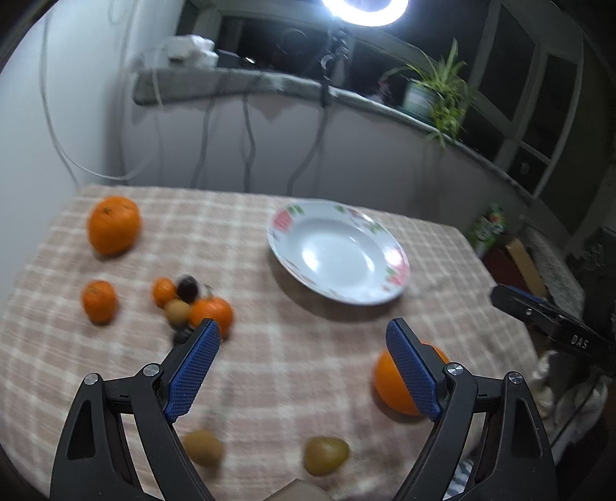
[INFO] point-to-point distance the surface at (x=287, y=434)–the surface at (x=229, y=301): 13.4 cm.
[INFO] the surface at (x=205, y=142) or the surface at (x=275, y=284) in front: The surface at (x=275, y=284).
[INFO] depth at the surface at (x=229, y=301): 22.1 cm.
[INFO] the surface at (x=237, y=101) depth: 40.0 cm.
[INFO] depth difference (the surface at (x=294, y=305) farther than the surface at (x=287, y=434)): 9.7 cm.
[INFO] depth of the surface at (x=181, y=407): 6.1 cm.
